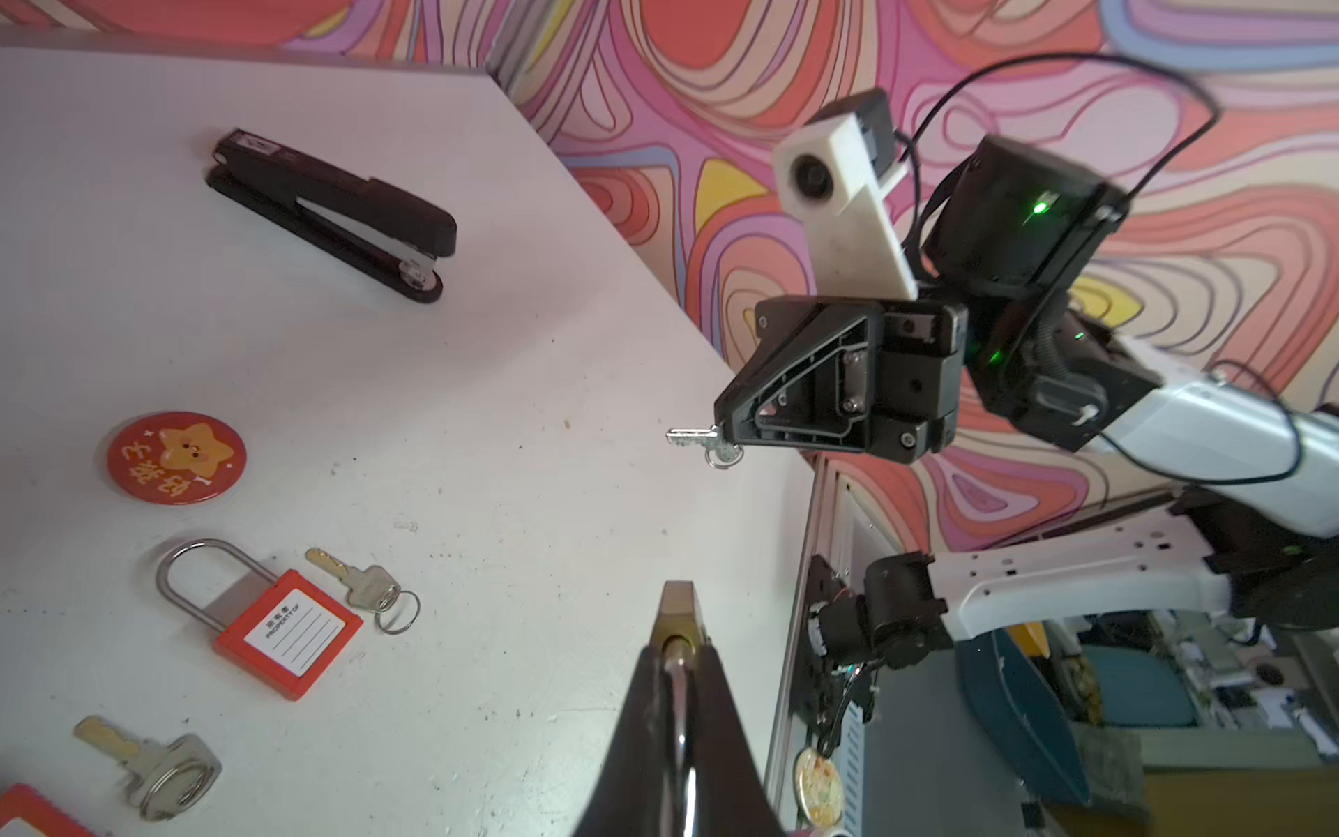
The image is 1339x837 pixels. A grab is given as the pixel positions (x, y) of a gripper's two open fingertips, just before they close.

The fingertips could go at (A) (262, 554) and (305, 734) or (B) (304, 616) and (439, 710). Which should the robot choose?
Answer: A

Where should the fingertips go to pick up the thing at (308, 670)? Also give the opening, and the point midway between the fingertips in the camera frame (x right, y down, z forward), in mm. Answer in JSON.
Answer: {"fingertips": [[230, 595], [346, 677]], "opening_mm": 67, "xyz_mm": [-197, 108, 240]}

